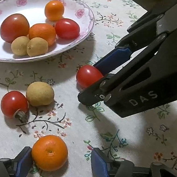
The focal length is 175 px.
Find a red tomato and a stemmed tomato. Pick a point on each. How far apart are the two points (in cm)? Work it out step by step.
Red tomato: pixel (88, 76), depth ≈ 18.2 cm
Stemmed tomato: pixel (14, 104), depth ≈ 16.3 cm
Offset in the image plane ≈ 8.0 cm
Depth offset = 18.2 - 16.3 = 1.9 cm
Total distance = √(offset in the image plane² + depth offset²) = √(8.0² + 1.9²) = 8.2 cm
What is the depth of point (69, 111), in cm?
18.6
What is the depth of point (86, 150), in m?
0.166
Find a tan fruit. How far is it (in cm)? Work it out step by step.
Position in the image: (39, 93)
Edge pixels: (25, 97), (53, 91)
Size in the image = √((53 - 25)² + (97 - 91)²) = 29 px
True size ≈ 2.9 cm
Depth = focal length × true size / size in the image = 175 × 2.9 / 29 = 17.5 cm
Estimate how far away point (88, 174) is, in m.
0.155
